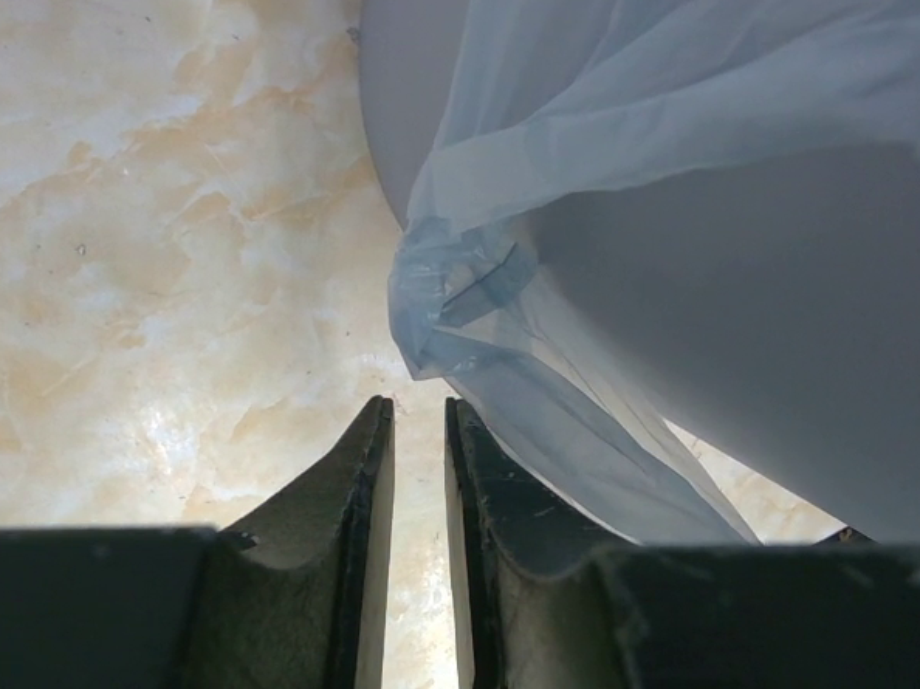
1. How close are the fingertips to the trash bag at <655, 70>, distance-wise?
about 8.4 cm
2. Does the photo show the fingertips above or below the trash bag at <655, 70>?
below
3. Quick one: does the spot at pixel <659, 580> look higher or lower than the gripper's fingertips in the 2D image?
lower
